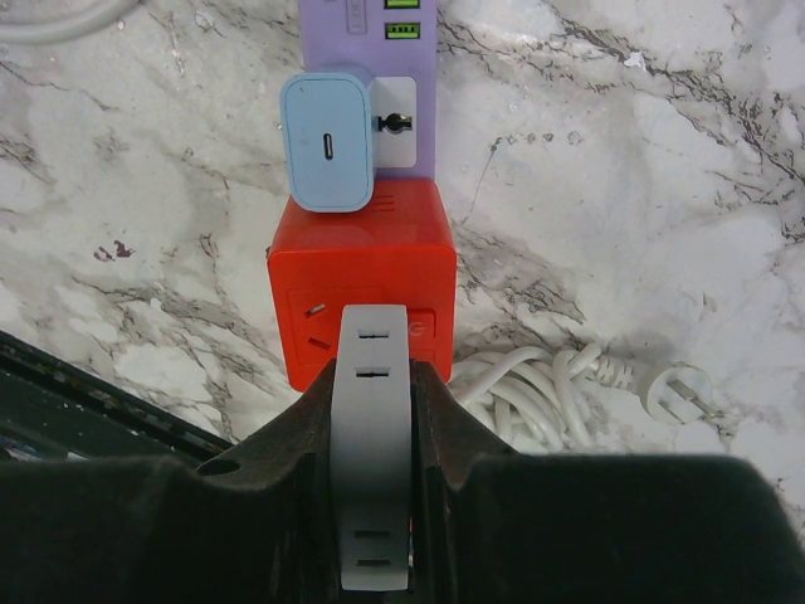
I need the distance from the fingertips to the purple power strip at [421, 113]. about 4.0 inches
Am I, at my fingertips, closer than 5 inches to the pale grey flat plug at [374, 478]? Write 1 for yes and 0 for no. 1
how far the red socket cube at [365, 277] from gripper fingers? about 1.2 inches
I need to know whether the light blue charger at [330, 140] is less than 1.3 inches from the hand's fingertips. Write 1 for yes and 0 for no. 0
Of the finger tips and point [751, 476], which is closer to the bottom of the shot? point [751, 476]
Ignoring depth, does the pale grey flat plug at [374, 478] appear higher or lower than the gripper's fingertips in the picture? lower
